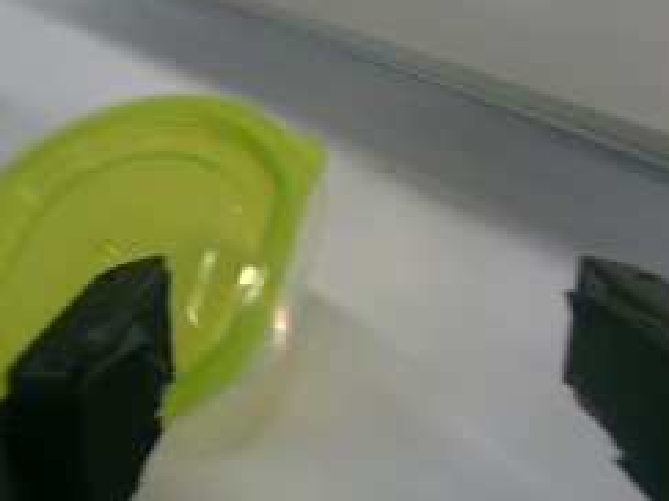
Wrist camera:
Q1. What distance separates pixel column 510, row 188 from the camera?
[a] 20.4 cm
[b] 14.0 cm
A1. a

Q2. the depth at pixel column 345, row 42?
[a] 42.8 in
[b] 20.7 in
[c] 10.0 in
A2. c

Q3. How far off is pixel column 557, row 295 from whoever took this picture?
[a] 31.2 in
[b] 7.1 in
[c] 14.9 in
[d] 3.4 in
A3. b

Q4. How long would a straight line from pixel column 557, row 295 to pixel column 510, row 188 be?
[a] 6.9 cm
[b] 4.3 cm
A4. b

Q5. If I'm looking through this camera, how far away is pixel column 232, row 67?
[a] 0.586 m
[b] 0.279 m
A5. b

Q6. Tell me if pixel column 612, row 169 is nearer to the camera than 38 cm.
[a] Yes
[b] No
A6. a

